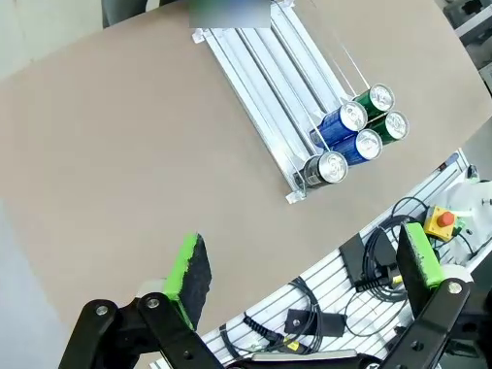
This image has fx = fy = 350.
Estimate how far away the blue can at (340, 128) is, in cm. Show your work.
Actual span ≈ 4.9 cm
Opposite edges: (331, 113), (346, 137)
Span in the image = sqrt((346 - 331)^2 + (137 - 113)^2) = 28 px
Depth = focal length * actual span / span in the image = 350 * 4.9 / 28 = 61.3 cm
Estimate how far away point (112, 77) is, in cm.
60.3
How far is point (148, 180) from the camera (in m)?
0.586
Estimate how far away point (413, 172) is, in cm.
76.1
